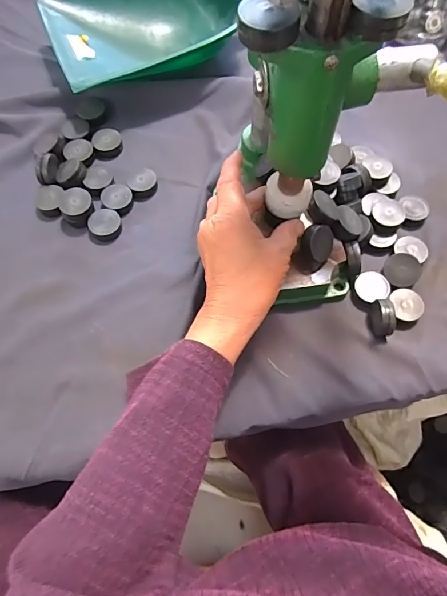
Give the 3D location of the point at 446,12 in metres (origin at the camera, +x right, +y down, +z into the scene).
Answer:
(0.279, -0.357, 0.524)

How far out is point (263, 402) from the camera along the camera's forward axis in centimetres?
37.2

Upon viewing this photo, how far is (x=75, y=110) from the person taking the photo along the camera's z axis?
0.504m

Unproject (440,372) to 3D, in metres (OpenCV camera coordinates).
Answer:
(0.194, 0.067, 0.376)

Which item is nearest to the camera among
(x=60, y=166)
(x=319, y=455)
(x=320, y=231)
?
(x=320, y=231)

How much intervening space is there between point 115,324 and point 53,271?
0.087m

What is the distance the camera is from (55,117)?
1.636 feet

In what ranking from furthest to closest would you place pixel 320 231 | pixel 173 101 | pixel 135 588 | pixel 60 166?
1. pixel 173 101
2. pixel 60 166
3. pixel 320 231
4. pixel 135 588

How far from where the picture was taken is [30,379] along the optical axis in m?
0.376

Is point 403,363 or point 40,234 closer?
point 403,363

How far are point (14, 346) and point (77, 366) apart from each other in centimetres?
6.2

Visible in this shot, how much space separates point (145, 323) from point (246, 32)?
0.263 metres

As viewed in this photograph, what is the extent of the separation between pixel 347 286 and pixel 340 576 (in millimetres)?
238

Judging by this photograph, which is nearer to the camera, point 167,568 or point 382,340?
point 167,568

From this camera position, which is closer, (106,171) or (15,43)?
(106,171)

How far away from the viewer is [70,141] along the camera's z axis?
0.471 metres

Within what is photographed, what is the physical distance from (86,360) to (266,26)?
30.4 centimetres

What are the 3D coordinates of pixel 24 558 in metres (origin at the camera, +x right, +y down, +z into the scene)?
(-0.120, 0.157, 0.254)

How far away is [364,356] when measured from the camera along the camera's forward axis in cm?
38.4

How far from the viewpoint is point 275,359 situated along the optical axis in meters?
0.382

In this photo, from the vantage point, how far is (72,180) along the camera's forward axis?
0.451 metres

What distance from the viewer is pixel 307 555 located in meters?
0.314

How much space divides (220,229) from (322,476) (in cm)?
26.1
